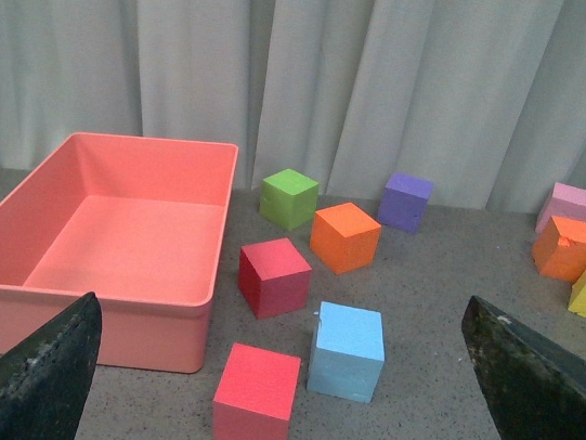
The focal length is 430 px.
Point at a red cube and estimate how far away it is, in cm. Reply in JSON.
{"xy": [255, 395], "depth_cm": 33.9}
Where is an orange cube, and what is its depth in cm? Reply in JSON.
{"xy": [346, 234], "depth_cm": 53.0}
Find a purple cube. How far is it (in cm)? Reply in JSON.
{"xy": [406, 192], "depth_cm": 62.8}
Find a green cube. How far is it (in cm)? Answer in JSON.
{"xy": [288, 192], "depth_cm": 61.7}
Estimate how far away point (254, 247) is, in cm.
49.5
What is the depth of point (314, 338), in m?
0.420
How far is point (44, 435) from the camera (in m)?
0.076
